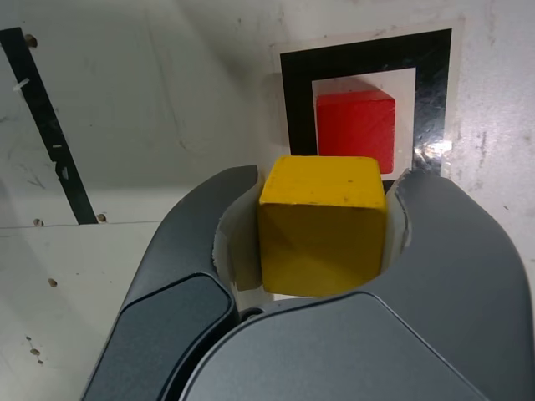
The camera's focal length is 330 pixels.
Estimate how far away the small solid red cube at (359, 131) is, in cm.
16.7
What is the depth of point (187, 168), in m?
0.241
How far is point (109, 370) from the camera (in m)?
0.059
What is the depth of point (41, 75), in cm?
22.9
